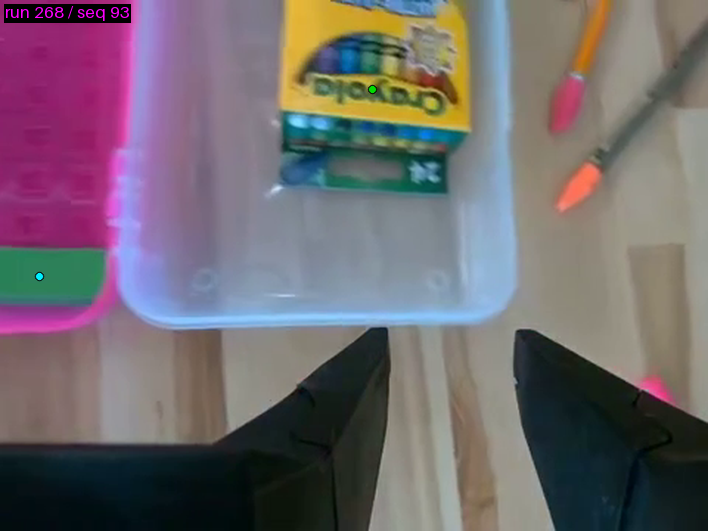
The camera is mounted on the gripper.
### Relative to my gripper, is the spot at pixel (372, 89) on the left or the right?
For the spot at pixel (372, 89), it's left.

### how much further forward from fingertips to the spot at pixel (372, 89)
About 9.3cm along the axis.

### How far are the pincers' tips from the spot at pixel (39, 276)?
The gap is 15.3cm.

